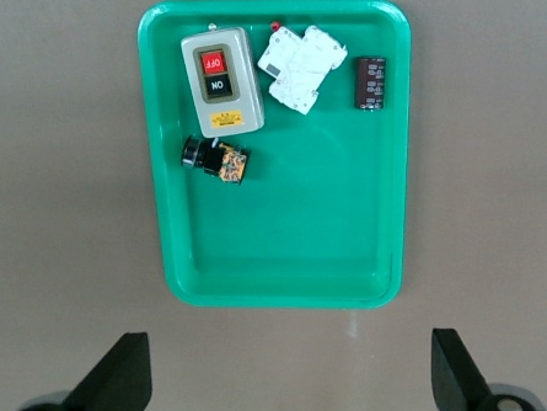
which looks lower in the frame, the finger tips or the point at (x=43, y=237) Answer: The finger tips
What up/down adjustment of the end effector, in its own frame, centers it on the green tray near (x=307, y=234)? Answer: Down 5.6 cm
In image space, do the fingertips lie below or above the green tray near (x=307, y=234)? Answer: Below
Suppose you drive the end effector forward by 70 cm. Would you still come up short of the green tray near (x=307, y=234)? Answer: No
